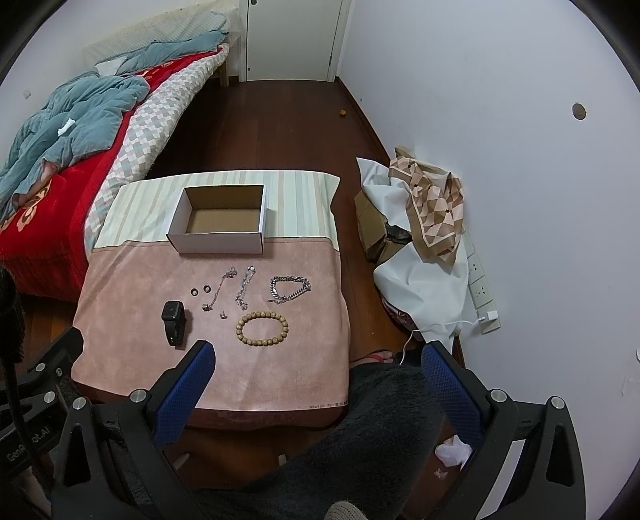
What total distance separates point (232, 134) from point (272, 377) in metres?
1.504

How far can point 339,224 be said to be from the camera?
1098mm

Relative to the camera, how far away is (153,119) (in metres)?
0.640

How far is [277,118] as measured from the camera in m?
1.467

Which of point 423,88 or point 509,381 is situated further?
point 423,88

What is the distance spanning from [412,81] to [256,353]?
128.3 cm

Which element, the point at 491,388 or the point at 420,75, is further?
the point at 420,75

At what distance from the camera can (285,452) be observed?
0.659 m

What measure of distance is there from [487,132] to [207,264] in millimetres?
881

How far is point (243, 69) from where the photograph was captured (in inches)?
65.26

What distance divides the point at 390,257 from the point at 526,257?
0.489 metres

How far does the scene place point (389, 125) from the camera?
119.1 cm

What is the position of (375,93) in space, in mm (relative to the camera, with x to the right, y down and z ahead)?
(372, -1163, 1270)

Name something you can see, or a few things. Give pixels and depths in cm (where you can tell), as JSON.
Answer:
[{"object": "cloth-covered table", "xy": [132, 288], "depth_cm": 39.4}, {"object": "power strip", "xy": [482, 288], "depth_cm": 69.8}, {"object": "dark fuzzy cover", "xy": [380, 420], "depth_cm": 28.1}, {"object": "small earring", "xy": [222, 315], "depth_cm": 40.1}, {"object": "black watch", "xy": [174, 322], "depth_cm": 34.4}, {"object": "heavy silver chain bracelet", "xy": [290, 288]}]

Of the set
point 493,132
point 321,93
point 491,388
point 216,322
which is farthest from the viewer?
point 321,93

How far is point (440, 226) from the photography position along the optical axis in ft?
2.427

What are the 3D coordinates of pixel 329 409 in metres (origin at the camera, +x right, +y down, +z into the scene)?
(0.017, 0.225, 0.358)

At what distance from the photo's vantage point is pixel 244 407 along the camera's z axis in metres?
0.340
